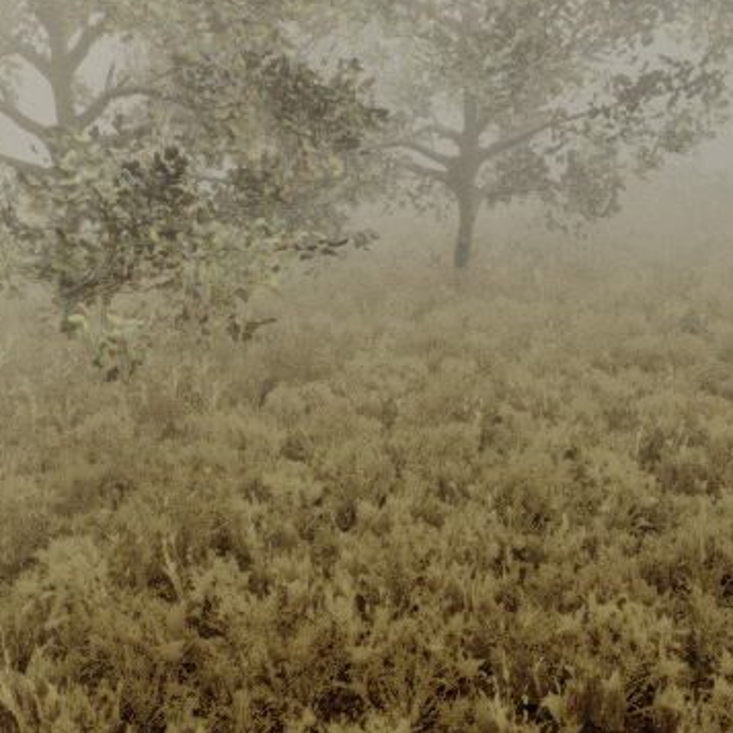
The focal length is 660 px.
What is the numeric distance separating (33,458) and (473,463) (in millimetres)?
4197

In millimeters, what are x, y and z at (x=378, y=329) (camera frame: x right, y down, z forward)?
(191, -659, 10744)

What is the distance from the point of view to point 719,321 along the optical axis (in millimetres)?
9967

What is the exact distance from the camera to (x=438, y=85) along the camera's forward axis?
1524 cm

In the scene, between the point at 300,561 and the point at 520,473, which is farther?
the point at 520,473

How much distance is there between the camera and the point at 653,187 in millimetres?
29936

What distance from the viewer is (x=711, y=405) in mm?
6649

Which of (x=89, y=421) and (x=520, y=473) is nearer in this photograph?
(x=520, y=473)

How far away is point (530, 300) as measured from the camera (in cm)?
1174

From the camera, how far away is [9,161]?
8.52 m

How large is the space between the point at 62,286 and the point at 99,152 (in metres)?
4.44

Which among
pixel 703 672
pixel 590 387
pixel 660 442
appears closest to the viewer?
pixel 703 672

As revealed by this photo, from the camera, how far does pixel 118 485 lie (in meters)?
6.53

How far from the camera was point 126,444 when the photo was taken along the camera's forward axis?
6180 mm

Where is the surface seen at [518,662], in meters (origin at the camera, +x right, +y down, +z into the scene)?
(0.89, 1.70, 4.16)

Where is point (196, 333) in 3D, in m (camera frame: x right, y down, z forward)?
(-2.43, -0.51, 9.29)

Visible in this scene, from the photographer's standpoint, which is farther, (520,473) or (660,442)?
(660,442)

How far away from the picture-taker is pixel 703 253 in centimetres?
1720

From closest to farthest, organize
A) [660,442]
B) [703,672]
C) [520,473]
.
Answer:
1. [703,672]
2. [520,473]
3. [660,442]

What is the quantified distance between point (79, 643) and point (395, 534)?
2191 mm

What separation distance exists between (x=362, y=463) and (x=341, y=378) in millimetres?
2489

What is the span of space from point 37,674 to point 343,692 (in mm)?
1774

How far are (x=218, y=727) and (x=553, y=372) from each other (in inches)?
249
